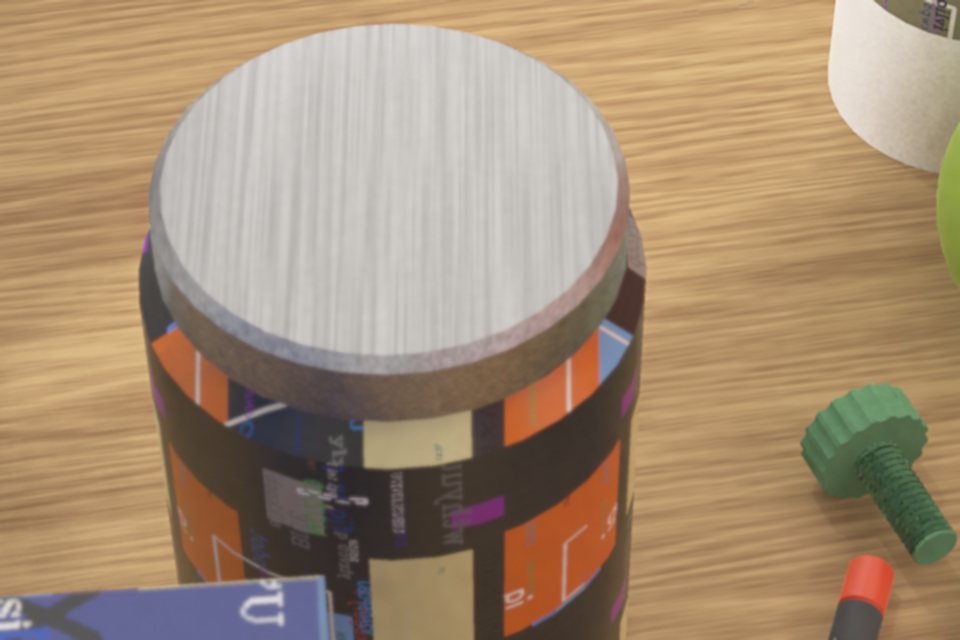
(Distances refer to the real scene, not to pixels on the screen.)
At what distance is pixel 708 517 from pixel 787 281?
0.066 metres

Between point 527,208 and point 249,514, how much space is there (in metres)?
0.065

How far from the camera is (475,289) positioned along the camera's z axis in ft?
1.424

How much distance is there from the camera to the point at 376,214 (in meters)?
0.444

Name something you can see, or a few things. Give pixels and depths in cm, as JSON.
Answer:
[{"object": "jar", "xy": [400, 337], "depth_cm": 42.8}]

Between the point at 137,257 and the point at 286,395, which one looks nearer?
the point at 286,395

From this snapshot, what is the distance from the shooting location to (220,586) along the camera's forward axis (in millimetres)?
354

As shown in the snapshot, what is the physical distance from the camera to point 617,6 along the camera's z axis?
0.682 metres

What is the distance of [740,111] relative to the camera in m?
0.659

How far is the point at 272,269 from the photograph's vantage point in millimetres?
437

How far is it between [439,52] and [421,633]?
0.306ft

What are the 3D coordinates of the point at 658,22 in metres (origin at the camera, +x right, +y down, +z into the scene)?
(0.041, -0.069, 0.678)

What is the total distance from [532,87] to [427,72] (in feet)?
0.056

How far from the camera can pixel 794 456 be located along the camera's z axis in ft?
1.947

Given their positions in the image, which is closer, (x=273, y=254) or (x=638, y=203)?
(x=273, y=254)

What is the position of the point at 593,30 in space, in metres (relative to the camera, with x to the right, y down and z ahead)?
(0.026, -0.067, 0.676)

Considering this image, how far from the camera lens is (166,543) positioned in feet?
1.902

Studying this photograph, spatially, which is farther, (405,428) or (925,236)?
(925,236)
